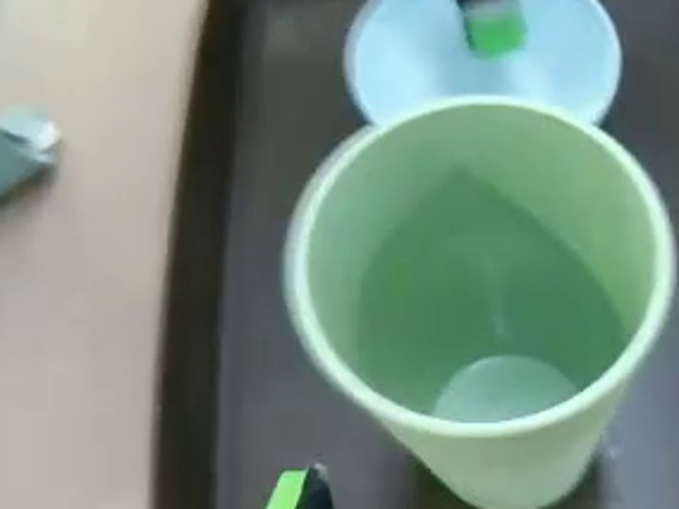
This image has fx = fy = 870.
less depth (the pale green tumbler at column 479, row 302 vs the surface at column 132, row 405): The pale green tumbler at column 479, row 302
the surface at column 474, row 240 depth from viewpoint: 26 cm
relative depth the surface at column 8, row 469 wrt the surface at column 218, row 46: -7 cm
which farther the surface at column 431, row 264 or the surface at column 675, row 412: The surface at column 675, row 412
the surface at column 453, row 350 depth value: 32 cm
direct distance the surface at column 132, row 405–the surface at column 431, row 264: 18 cm
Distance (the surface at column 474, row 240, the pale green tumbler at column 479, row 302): 4 cm
